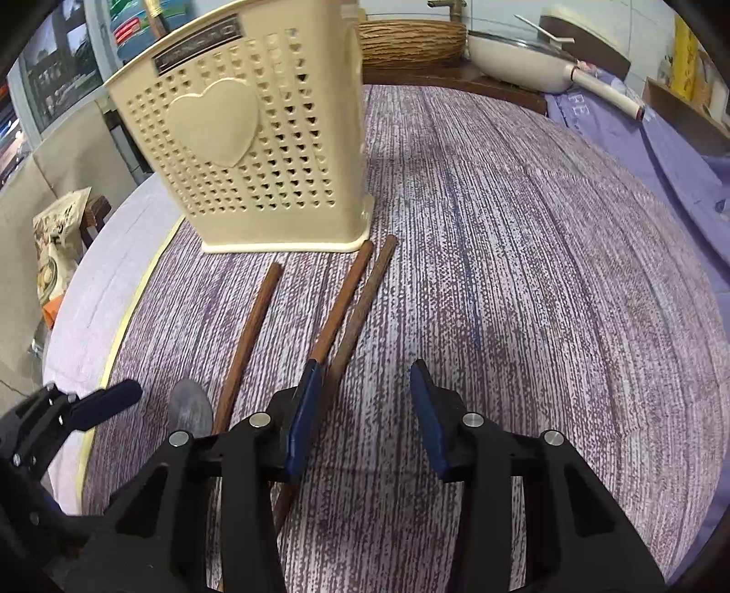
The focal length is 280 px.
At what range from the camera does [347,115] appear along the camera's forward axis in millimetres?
108

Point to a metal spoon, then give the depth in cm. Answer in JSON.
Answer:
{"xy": [190, 406], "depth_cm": 12.6}

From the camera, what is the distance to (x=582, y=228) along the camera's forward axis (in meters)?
0.173

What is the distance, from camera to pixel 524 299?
5.65 inches

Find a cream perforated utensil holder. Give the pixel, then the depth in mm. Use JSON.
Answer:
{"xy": [256, 151], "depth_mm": 120}

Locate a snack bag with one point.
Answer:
[54, 245]

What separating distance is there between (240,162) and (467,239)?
0.145 m

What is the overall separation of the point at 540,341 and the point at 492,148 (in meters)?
0.216

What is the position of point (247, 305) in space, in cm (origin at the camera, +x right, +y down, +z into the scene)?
(-7.1, 0.6, 16.1)

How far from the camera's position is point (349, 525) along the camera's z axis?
9.0 centimetres

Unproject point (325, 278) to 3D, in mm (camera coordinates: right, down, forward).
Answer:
(-23, -9, 166)

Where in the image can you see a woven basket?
[411, 41]

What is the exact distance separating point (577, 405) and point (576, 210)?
16.9 cm

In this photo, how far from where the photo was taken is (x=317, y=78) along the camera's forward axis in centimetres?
8.8

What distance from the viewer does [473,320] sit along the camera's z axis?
140mm

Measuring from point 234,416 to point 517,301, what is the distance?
16.5cm

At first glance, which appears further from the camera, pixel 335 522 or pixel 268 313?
pixel 268 313

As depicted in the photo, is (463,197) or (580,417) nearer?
(580,417)

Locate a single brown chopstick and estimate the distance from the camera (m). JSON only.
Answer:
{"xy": [246, 344], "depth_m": 0.142}

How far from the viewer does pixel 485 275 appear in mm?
157

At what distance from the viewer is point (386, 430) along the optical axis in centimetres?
11.4

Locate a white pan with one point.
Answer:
[516,59]
